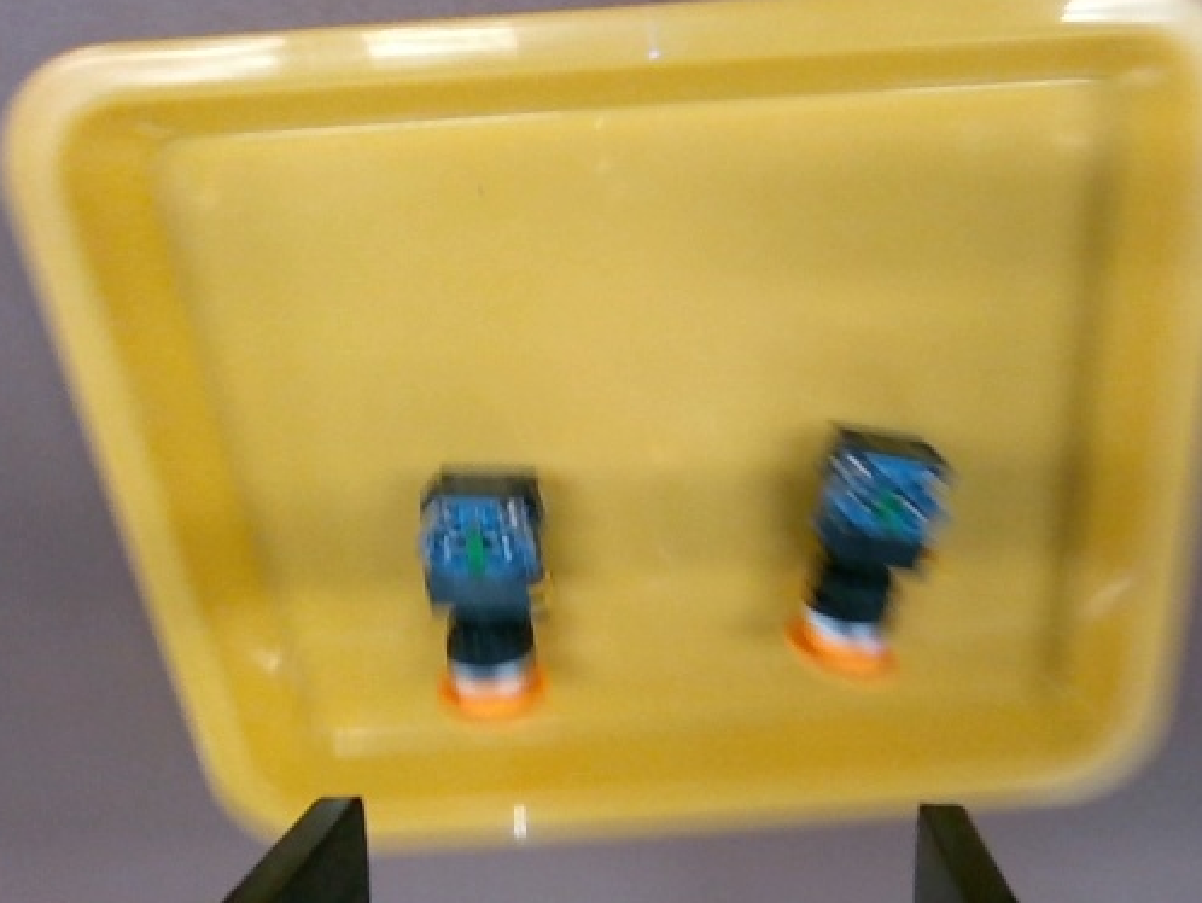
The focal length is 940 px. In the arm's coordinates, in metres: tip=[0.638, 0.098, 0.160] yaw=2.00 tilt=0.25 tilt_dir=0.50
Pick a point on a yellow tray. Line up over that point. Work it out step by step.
Yellow tray: at (607, 249)
Spot straight below the gripper: (666, 486)
Gap right in the image ≈ -0.016 m
Gap up in the image ≈ 0.079 m
Image right, in the arm's axes = (cos(yaw), sin(yaw)) = (cos(2.00), sin(2.00)) = (-0.416, 0.909)
Image up, in the arm's axes = (-sin(yaw), cos(yaw)) = (-0.909, -0.416)
Move = gap right · image right + gap up · image up = -0.016 · (-0.416, 0.909) + 0.079 · (-0.909, -0.416) = (-0.065, -0.047) m
Goal = tip + move = (0.638, 0.098) + (-0.065, -0.047) = (0.573, 0.051) m
Distance to move = √((-0.065)² + (-0.047)²) = 0.080 m
Lined up before the move (within 0.02 m)? 0.080 ≥ 0.02, so no
